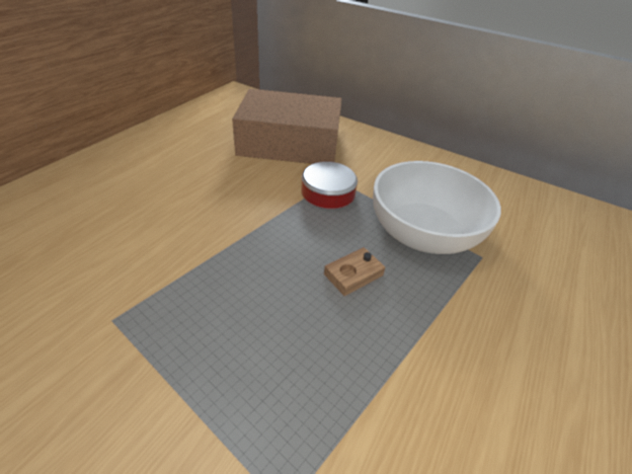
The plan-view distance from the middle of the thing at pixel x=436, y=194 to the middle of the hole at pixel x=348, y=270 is 6.4 inches.
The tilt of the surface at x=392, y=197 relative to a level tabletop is 46 deg.
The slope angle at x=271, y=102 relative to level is 0 deg.
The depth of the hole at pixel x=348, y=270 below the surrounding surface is 0.3 inches.
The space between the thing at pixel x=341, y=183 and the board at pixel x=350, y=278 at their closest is 3.8 inches.
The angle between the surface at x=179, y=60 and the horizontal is 90 deg.
